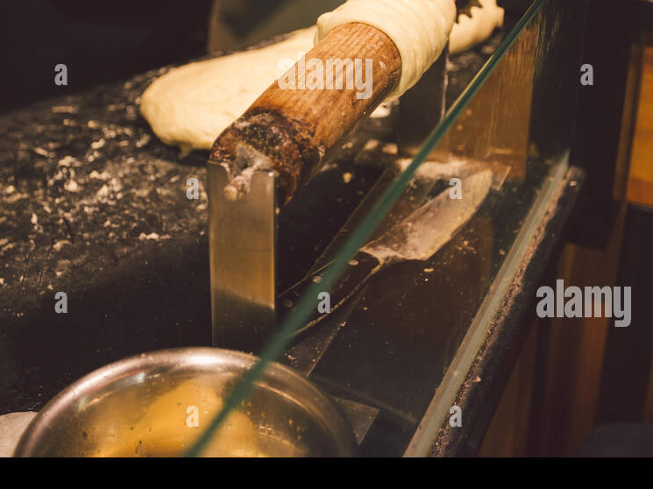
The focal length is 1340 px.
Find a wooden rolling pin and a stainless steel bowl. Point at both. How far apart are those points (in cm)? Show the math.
Wooden rolling pin: pixel (315, 111), depth ≈ 103.8 cm
Stainless steel bowl: pixel (185, 409), depth ≈ 103.1 cm
Gap across the image ≈ 25.0 cm
Depth gap = 103.8 - 103.1 = 0.7 cm
Straight-line distance = sqrt(gap across the image^2 + depth gap^2) = sqrt(25.0^2 + 0.7^2) = 25.0 cm
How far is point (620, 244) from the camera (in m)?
1.523
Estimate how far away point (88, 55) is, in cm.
170.6
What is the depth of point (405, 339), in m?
1.081
